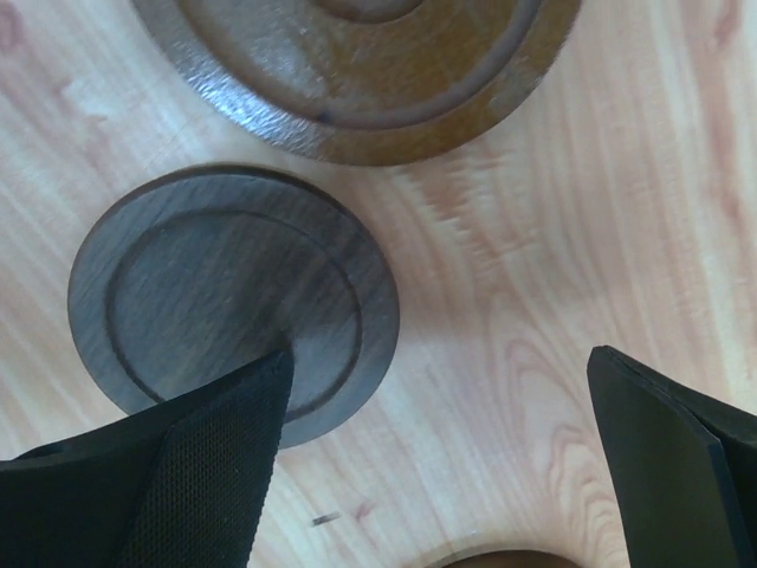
Measure the sideways offset of the smaller plain dark disc at (228,271) from the jaws. I need it in centimetres. Use signs: + is right. Answer: -5.8
Looking down the gripper's axis, how far ahead of the tips is the smaller plain dark disc at (228,271), in centimetres? Answer: 1.1
